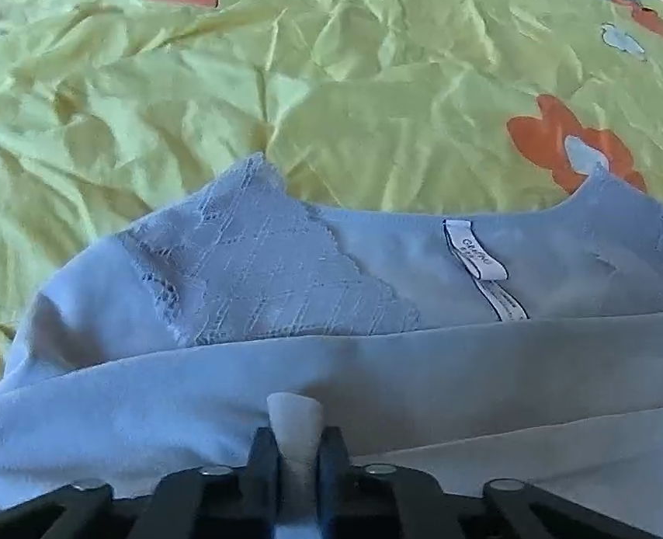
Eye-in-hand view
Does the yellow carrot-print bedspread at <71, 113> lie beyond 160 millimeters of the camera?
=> Yep
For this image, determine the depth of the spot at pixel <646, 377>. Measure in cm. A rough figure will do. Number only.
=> 21
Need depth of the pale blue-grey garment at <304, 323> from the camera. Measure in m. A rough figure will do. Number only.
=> 0.19
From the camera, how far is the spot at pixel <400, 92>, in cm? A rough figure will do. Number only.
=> 31
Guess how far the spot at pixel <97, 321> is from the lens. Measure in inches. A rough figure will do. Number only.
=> 6
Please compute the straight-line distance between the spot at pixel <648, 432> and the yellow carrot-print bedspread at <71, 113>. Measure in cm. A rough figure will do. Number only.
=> 27
